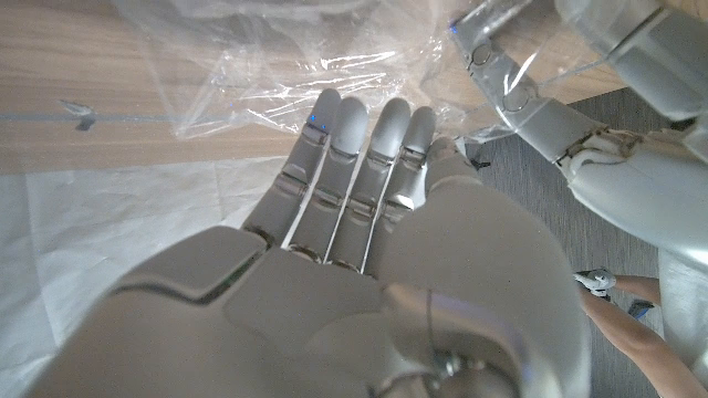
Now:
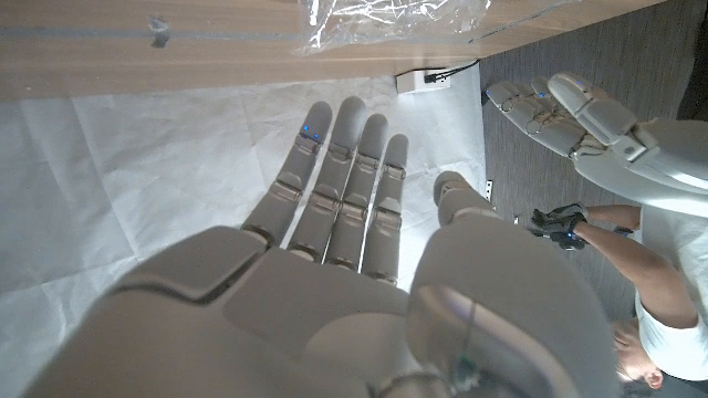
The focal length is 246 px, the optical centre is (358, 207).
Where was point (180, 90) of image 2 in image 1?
[149, 165]
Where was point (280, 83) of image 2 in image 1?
[259, 157]
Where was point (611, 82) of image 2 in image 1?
hidden
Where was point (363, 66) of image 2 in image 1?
hidden
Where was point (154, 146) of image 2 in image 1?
[108, 223]
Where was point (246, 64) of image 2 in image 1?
[210, 142]
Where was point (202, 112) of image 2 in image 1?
[170, 186]
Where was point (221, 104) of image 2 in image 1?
[192, 178]
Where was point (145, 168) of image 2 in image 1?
[92, 247]
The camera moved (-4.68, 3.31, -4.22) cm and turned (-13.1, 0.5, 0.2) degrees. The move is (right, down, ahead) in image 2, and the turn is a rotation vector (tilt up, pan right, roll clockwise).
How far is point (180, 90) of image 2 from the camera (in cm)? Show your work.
In image 1: (149, 165)
Lens distortion: small, but non-square pixels can throw off triangulation
Depth by eye ≈ 43.1 cm
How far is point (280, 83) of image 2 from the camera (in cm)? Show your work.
In image 1: (259, 157)
Lens distortion: small, but non-square pixels can throw off triangulation
Depth by eye ≈ 51.5 cm
